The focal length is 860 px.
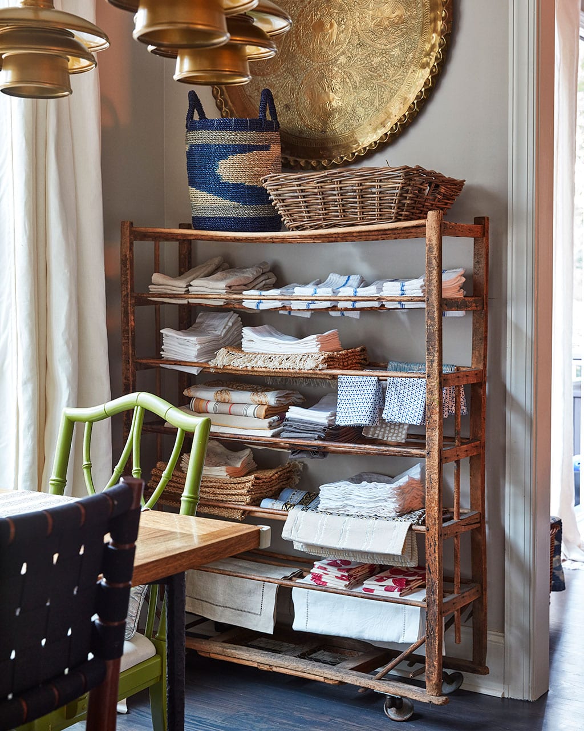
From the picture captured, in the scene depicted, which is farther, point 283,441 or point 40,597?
point 283,441

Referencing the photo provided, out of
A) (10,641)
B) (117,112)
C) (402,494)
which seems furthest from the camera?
(117,112)

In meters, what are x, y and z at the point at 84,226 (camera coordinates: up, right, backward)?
(0.43, -0.64, -2.65)

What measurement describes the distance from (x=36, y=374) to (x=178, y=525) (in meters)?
1.08

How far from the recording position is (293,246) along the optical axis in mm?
2930

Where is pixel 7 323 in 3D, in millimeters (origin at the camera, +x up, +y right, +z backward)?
(122, -829, -2496)

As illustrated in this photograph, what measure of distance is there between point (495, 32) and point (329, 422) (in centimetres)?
125

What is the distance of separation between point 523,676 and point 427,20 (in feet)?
6.51

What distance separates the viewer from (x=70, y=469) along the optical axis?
8.64 feet

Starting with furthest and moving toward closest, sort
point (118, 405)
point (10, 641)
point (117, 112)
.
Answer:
1. point (117, 112)
2. point (118, 405)
3. point (10, 641)

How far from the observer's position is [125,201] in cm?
301

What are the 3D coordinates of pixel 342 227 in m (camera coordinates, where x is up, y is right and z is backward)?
(0.40, 0.15, -2.48)

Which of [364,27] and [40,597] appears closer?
[40,597]

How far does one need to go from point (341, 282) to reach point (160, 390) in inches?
31.8

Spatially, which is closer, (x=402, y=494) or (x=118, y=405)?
(x=118, y=405)

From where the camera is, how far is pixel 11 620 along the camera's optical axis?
1.00 m

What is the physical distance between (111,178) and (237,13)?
183 cm

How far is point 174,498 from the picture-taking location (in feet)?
9.23

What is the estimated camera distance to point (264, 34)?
1371mm

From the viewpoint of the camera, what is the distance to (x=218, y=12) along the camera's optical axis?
1.12m

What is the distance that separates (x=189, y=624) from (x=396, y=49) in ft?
6.57

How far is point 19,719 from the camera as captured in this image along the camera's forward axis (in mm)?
1025

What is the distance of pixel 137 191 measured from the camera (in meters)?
3.05
